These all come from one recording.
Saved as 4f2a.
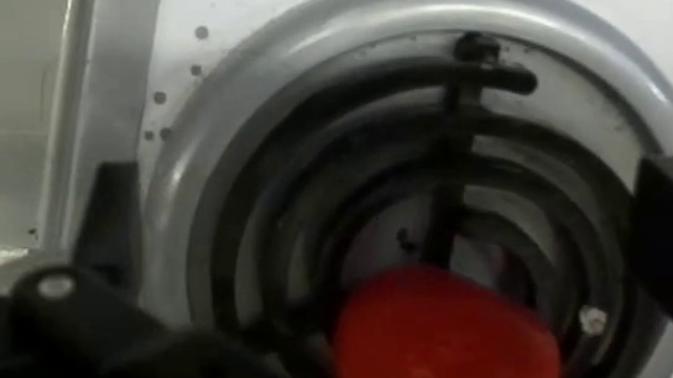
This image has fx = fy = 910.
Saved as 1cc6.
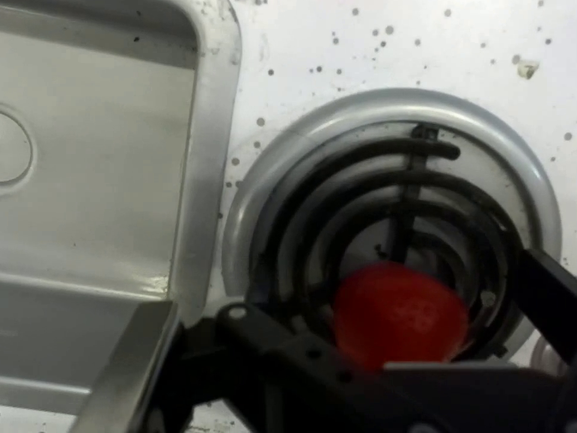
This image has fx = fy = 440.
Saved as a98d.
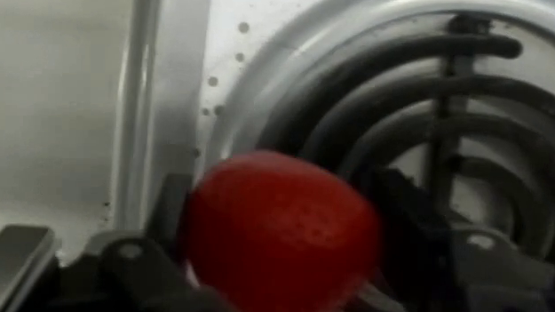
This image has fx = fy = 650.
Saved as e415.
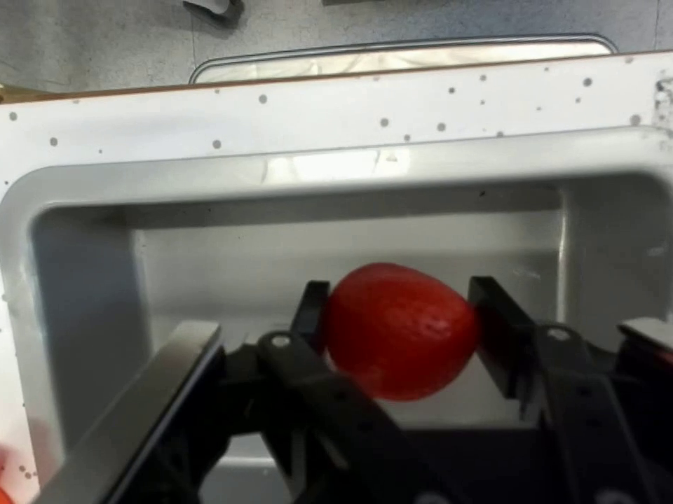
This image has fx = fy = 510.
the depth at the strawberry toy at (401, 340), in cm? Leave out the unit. 14.3
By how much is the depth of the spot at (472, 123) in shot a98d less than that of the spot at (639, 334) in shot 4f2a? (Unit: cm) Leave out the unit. 3.2
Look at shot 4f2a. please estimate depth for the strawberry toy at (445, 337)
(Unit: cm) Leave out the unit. 19.0
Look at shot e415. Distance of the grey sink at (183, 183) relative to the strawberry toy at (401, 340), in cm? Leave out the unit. 9.7
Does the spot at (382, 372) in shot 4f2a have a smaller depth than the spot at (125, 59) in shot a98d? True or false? true
